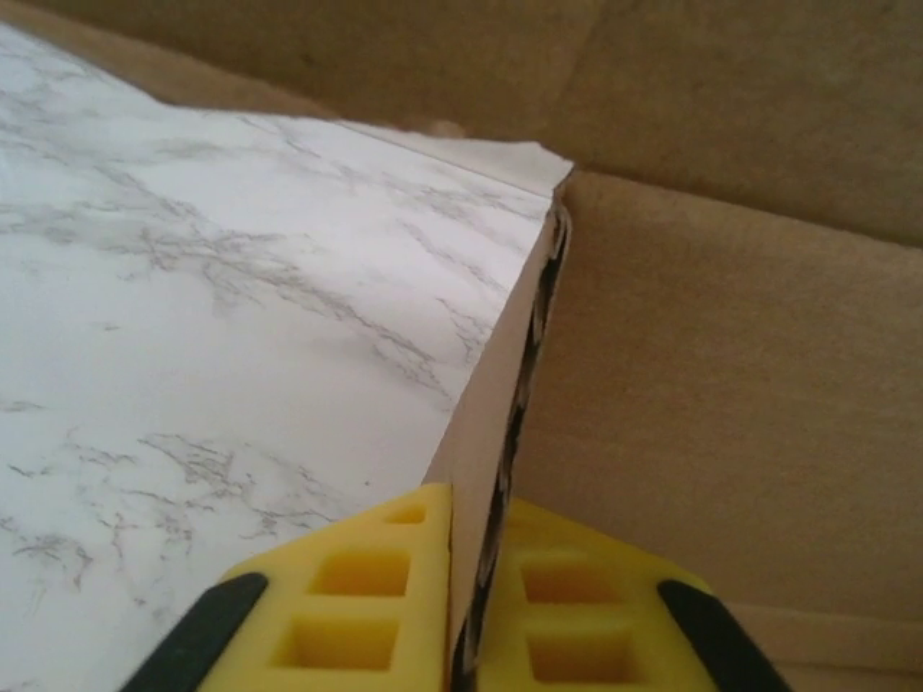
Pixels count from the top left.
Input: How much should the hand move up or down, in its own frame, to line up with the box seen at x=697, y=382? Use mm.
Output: up by 22 mm
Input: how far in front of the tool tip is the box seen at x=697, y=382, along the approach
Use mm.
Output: 9 mm
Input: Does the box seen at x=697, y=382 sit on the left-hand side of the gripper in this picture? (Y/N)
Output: N
